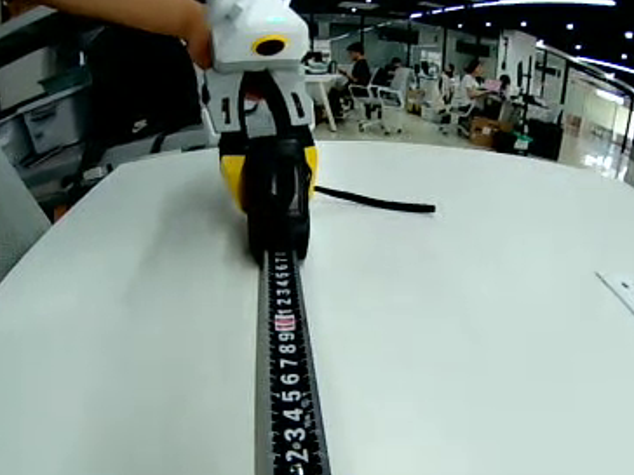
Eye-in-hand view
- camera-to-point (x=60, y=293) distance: 243 millimeters
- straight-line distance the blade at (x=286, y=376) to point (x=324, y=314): 73 millimeters
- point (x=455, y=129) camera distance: 4764 millimeters
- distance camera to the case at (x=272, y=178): 248 millimeters
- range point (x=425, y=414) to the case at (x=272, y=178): 175 millimeters
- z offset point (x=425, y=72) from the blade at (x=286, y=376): 5144 millimeters
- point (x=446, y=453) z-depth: 136 millimeters
